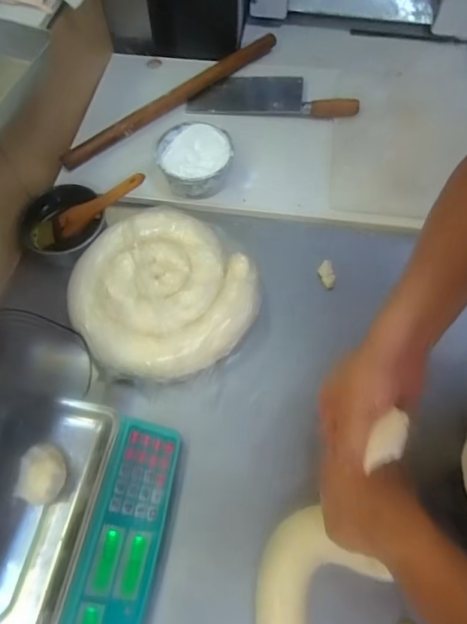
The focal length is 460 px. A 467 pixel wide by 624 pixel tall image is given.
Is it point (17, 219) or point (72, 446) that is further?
point (17, 219)

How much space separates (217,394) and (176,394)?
0.202 feet

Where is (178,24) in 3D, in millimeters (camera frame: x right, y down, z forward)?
(-132, -686, 1033)

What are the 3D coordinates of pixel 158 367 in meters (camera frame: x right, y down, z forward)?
(-0.106, 0.074, 0.661)

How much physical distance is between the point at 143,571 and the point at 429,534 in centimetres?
33.6

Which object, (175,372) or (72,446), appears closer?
(72,446)

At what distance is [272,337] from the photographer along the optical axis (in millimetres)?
748

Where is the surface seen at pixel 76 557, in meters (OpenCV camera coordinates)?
(-0.166, 0.254, 0.521)

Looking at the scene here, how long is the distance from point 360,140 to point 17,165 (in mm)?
614

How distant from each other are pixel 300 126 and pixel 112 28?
1.568 ft

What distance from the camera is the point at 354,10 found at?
952 millimetres

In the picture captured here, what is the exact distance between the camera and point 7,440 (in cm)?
56.1

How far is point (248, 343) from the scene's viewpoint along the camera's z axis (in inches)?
29.25

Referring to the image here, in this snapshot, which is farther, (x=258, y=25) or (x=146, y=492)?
(x=258, y=25)

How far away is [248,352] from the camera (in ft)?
2.422

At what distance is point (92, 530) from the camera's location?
54.3 centimetres

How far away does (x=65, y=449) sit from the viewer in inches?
22.60

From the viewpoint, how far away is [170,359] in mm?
661

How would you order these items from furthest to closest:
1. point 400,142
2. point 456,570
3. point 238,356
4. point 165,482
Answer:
point 400,142
point 238,356
point 165,482
point 456,570

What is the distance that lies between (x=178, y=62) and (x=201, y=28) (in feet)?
0.592

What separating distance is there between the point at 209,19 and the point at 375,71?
416 millimetres

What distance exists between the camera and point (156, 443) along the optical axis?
2.024 ft

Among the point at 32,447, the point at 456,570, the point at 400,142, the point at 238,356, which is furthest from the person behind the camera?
the point at 400,142
